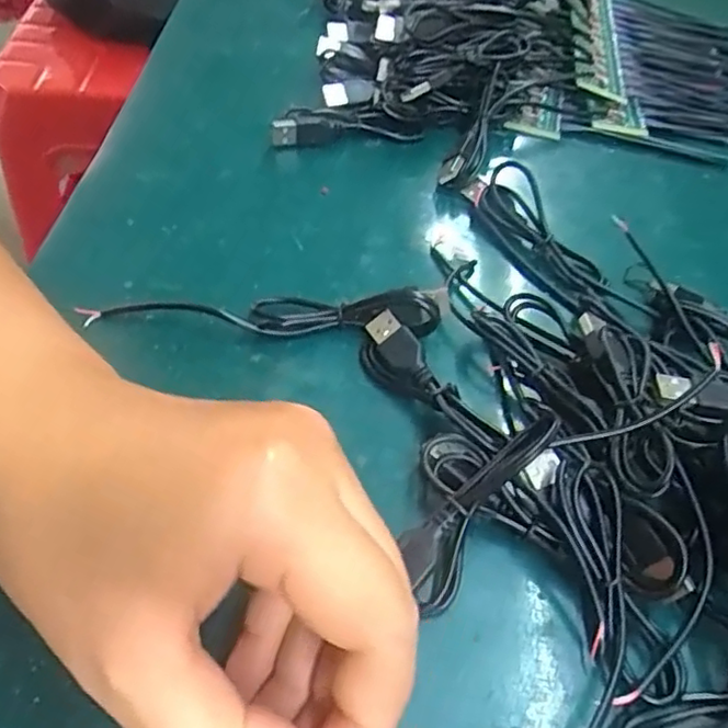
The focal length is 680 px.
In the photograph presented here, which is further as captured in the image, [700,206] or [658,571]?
[700,206]

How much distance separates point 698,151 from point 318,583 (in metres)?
0.36

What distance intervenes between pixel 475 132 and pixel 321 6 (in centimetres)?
18.0

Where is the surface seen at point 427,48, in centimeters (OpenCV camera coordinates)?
(3.4, -17.2, 37.2)

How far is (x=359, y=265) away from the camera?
31.0 centimetres

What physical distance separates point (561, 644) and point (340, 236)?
198mm

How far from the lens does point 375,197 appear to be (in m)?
0.34

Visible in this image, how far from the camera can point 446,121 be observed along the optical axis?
1.258 ft

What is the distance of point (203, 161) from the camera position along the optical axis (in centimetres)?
35.2

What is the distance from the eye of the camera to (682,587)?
208 millimetres

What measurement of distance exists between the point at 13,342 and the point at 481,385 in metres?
0.18

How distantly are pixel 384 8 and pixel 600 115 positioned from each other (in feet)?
0.46

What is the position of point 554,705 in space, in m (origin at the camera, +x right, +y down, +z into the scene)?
(0.057, 0.102, 0.203)

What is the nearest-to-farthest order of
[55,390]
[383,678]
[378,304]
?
[383,678] < [55,390] < [378,304]

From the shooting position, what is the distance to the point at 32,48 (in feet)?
3.01

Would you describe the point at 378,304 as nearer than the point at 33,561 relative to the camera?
No

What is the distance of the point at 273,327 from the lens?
27.7 cm

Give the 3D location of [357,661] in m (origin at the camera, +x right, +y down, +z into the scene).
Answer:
(-0.001, 0.064, 0.147)

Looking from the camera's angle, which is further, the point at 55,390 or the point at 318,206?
the point at 318,206

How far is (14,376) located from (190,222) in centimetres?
16.4

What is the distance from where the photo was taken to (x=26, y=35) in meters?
0.92

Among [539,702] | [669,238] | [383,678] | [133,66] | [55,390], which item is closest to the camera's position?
[383,678]

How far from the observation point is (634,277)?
1.037 feet
